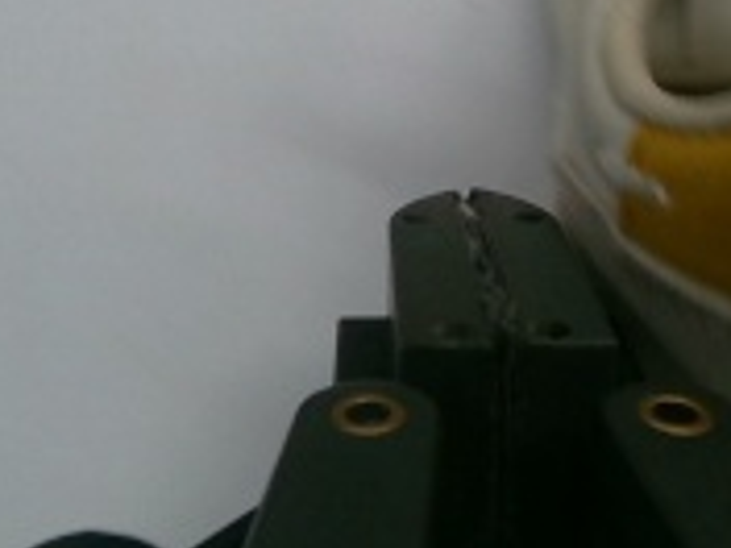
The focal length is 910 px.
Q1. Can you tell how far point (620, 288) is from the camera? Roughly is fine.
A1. 9 cm

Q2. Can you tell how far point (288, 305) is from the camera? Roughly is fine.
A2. 14 cm

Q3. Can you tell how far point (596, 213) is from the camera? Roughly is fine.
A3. 9 cm

